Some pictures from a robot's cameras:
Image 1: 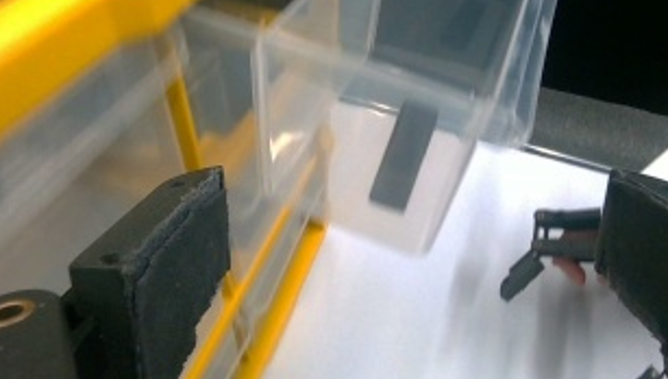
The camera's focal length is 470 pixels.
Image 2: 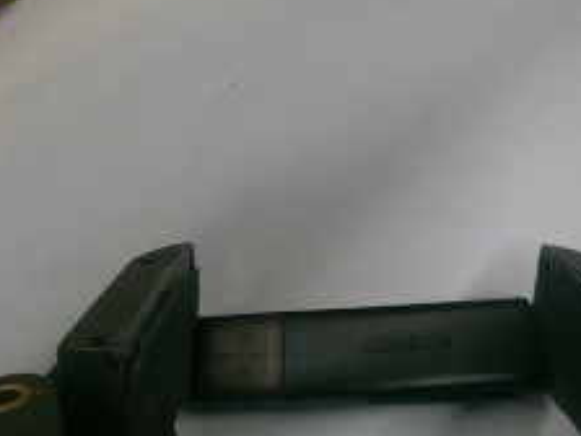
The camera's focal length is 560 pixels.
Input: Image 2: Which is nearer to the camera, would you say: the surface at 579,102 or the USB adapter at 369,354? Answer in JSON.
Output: {"answer": "USB adapter at 369,354"}
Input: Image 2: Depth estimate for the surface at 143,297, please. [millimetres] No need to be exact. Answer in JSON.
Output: {"answer_mm": 75}
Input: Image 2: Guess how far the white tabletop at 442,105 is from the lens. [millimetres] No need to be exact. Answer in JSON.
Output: {"answer_mm": 141}
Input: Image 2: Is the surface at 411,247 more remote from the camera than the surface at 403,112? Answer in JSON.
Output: {"answer": false}
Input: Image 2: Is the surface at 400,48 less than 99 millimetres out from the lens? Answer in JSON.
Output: {"answer": false}
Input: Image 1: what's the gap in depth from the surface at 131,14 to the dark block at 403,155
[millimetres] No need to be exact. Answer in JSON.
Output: {"answer_mm": 33}
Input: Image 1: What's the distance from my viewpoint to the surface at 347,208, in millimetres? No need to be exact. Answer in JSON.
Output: {"answer_mm": 183}
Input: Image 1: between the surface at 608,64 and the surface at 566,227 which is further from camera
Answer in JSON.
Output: {"answer": "surface at 608,64"}
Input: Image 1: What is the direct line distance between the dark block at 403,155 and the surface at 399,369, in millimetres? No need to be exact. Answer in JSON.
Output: {"answer_mm": 264}
